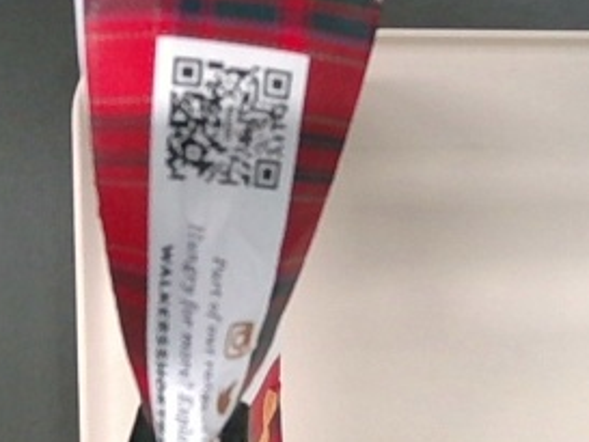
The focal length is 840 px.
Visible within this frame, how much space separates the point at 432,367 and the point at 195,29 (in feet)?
0.927

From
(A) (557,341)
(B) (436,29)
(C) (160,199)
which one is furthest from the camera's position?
(A) (557,341)

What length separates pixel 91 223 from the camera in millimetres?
330

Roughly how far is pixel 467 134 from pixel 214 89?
0.866 feet

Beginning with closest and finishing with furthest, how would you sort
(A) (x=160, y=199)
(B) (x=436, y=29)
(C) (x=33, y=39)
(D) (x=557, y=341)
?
1. (A) (x=160, y=199)
2. (C) (x=33, y=39)
3. (B) (x=436, y=29)
4. (D) (x=557, y=341)

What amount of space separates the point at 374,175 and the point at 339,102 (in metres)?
0.238

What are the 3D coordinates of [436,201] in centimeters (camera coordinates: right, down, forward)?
(5.9, -0.9, 35.5)

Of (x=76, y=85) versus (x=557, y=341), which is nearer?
(x=76, y=85)

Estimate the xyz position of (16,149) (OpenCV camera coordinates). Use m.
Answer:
(-0.108, -0.028, 0.319)

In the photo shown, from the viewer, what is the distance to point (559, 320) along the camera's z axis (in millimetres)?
373

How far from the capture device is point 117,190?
0.356ft

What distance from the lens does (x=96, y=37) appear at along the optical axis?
0.352 feet

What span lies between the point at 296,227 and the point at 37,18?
0.240 metres

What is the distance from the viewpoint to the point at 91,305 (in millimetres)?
331

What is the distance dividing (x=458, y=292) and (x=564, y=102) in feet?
0.305

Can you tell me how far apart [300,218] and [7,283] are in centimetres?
24.2

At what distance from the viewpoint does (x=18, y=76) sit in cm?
31.6

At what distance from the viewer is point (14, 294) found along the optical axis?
12.80 inches

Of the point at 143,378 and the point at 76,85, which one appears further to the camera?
the point at 76,85

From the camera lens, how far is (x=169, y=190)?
0.348ft

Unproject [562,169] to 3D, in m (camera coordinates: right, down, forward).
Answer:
(0.114, -0.023, 0.365)

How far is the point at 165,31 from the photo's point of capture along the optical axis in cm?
10.4

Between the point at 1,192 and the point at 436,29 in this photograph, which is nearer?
the point at 1,192
